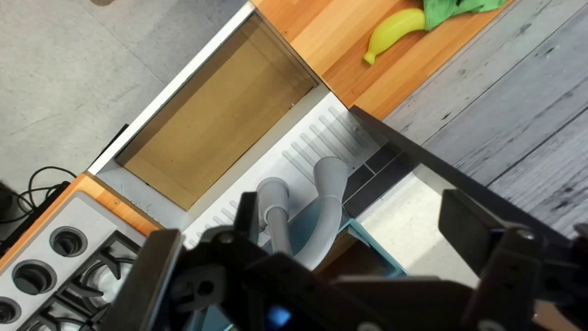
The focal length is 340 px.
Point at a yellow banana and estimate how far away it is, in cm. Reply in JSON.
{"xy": [392, 31], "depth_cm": 42.4}
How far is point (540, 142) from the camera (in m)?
0.275
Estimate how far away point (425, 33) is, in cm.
45.1
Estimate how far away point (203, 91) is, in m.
0.537
